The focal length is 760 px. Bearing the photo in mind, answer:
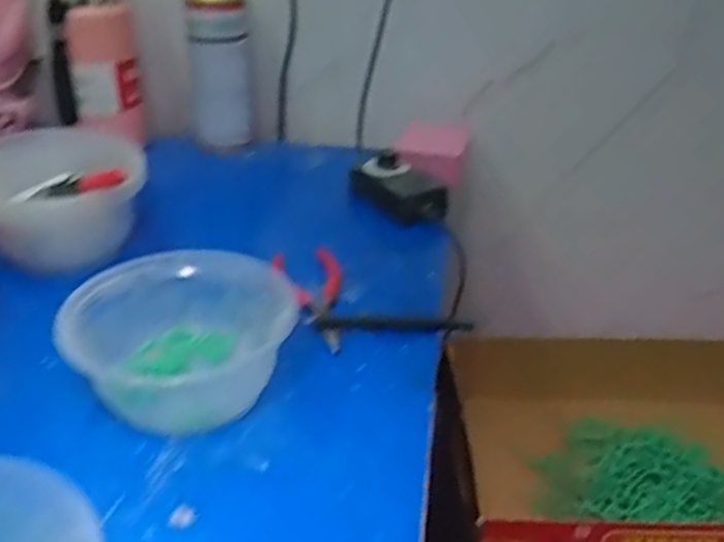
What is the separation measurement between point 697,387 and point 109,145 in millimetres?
655

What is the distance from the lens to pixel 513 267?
39.50 inches

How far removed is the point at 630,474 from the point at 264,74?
55.6cm

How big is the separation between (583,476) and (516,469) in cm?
6.7

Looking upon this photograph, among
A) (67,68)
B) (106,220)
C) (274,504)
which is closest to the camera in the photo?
(274,504)

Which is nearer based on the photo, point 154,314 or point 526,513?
point 154,314

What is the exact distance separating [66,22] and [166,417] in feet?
1.471

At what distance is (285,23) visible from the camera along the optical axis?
30.18 inches

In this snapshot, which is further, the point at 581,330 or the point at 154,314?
the point at 581,330

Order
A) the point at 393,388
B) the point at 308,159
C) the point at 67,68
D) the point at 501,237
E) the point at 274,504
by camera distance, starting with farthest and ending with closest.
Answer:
the point at 501,237 → the point at 308,159 → the point at 67,68 → the point at 393,388 → the point at 274,504

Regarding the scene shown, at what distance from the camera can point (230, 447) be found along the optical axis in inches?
17.05

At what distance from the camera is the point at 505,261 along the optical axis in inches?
39.53

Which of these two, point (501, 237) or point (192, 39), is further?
point (501, 237)

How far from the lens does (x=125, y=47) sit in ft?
2.489

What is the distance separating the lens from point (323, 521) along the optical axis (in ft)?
1.274

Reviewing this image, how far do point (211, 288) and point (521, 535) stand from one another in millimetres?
334

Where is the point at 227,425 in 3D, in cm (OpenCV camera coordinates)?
(-8.0, 9.2, 44.8)

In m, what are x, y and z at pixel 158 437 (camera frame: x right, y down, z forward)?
(-0.117, 0.096, 0.434)

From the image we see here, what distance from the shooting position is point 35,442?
43.5 centimetres

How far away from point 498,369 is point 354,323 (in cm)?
38.7

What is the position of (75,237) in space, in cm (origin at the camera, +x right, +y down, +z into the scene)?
(-21.9, -2.6, 57.2)

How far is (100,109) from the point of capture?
749 millimetres

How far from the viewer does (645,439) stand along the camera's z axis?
2.510 ft
